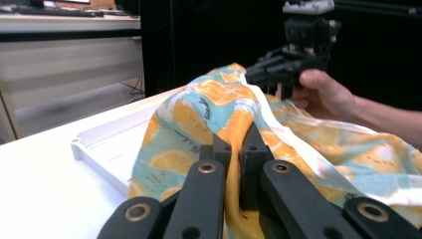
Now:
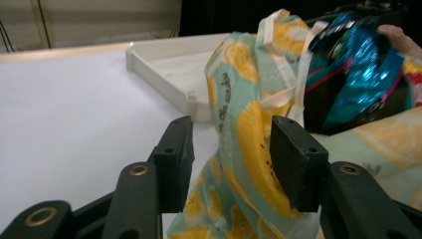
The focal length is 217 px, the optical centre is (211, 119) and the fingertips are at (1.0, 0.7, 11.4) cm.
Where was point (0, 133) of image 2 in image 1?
out of view
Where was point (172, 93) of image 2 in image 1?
[116, 182]
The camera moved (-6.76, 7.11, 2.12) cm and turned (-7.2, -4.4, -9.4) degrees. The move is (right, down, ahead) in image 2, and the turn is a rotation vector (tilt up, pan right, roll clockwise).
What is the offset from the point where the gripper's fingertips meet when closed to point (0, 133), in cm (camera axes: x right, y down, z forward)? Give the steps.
Same point in image 1: out of view, so can't triangulate
Depth by eye ≈ 22.8 cm
Right of the camera ≈ -22.4 cm
Down from the camera ≈ 1.5 cm
From the fingertips = (right, down, depth) - fingertips = (-22.4, 1.5, 22.8) - (1.0, 0.7, 11.4) = (-23.4, 0.8, 11.4) cm
Would the fingertips close on that exact spot? no
